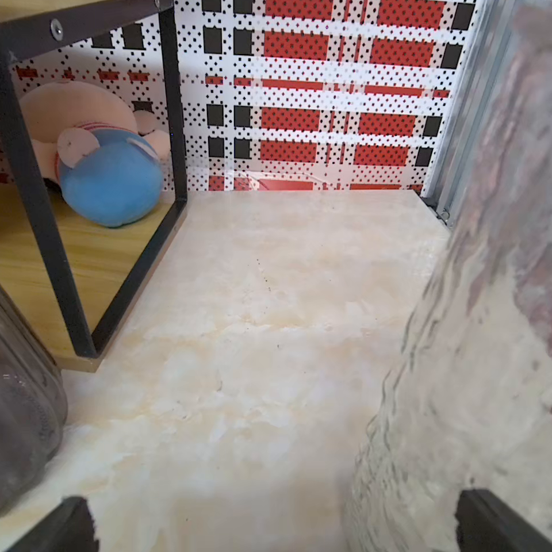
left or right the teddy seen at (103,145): Left.
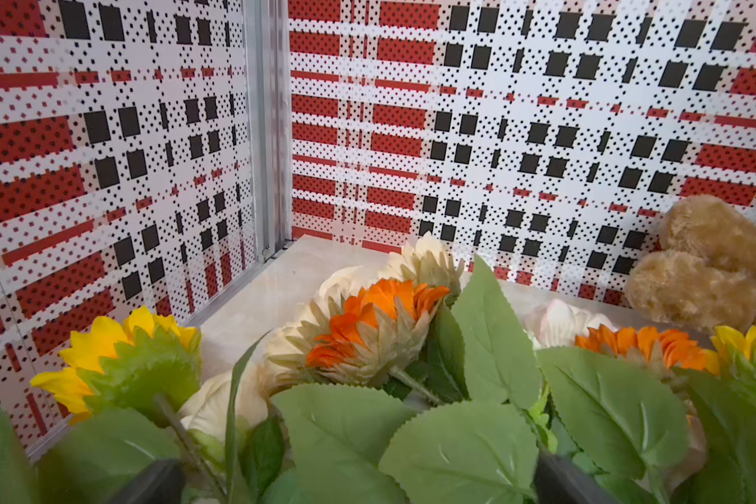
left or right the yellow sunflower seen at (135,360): Left.
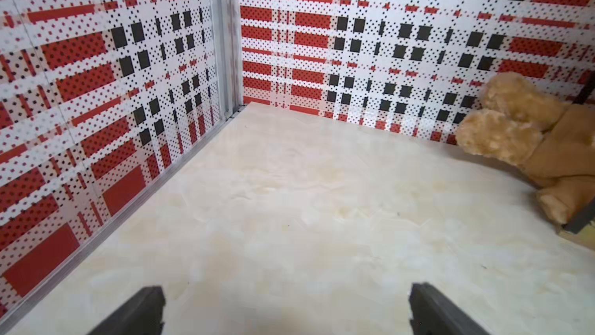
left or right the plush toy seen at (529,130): Right.
